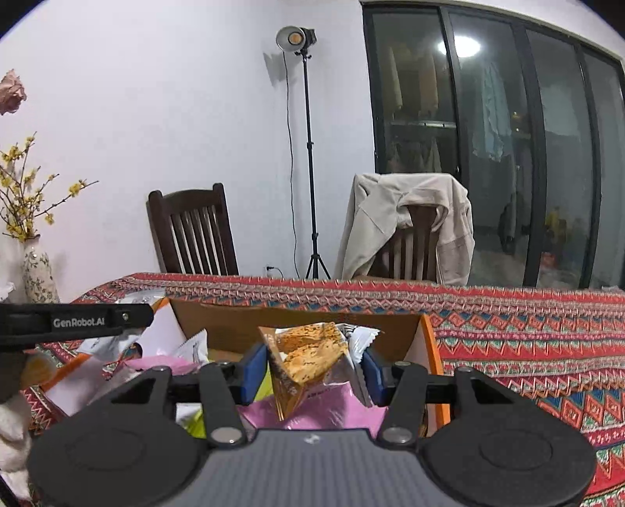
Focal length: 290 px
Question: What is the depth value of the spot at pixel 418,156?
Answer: It's roughly 1.76 m from the lens.

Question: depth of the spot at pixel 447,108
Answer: The depth is 1.56 m.

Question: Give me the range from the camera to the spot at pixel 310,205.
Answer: The spot at pixel 310,205 sits about 1.73 m away.

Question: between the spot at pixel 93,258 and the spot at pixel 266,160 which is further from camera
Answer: The spot at pixel 266,160 lies farther out.

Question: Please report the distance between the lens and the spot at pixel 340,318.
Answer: About 0.30 m.

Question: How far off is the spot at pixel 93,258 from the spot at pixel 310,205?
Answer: I'd say 1.32 m.

